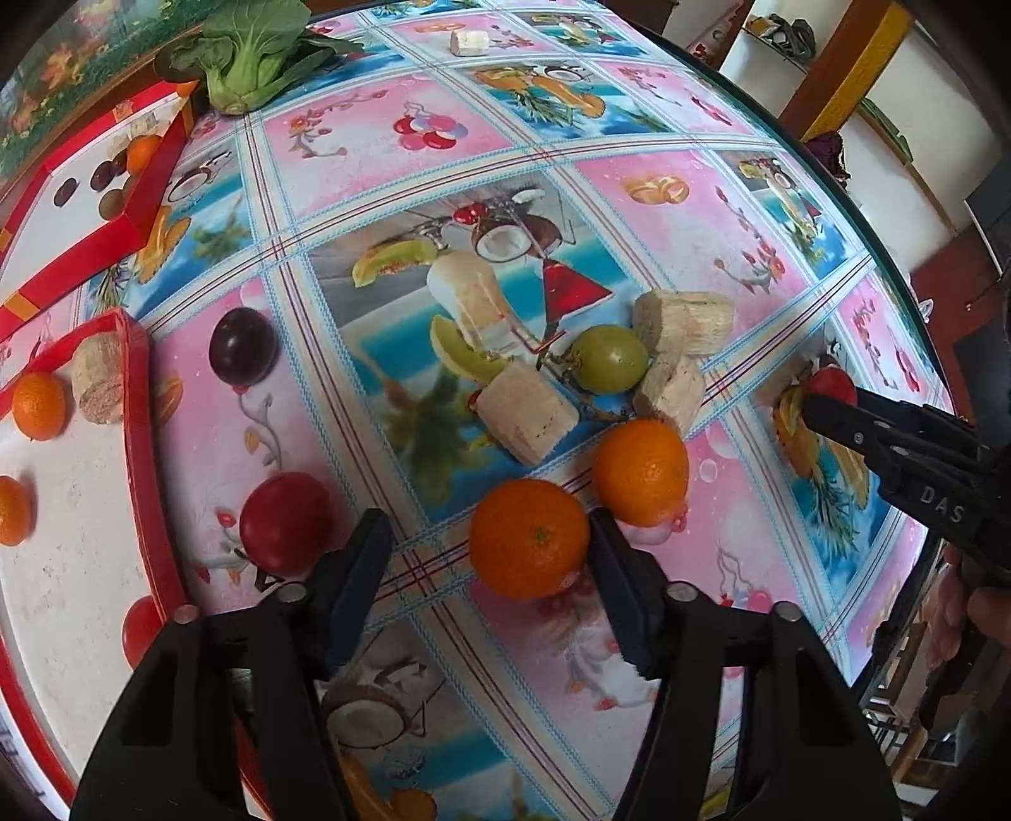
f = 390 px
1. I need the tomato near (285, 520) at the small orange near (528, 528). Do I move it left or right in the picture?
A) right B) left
A)
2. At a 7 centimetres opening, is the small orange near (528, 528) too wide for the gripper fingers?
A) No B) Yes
A)
